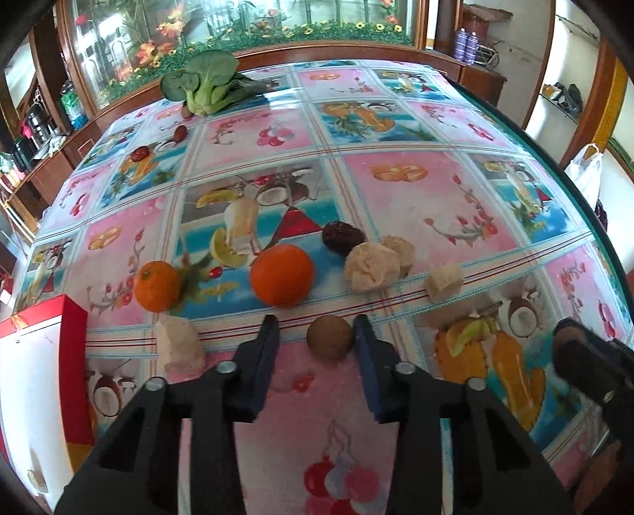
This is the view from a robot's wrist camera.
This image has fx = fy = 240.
**Find the real distance, not the image one, between the smaller orange seen at (157, 285) and the dark date seen at (342, 237).
(a) 11 cm (b) 47 cm (c) 23 cm (d) 98 cm**
(a) 11 cm

**Depth reading at the smaller orange seen at (157, 285)?
(a) 6 cm (b) 1 cm (c) 3 cm (d) 12 cm**
(d) 12 cm

**The dark date seen at (342, 237) and the small brown round fruit seen at (329, 342): which is further from the camera?
(a) the small brown round fruit (b) the dark date**
(b) the dark date

**farther from camera: point (110, 243) or point (359, 298)?
(a) point (359, 298) (b) point (110, 243)**
(b) point (110, 243)

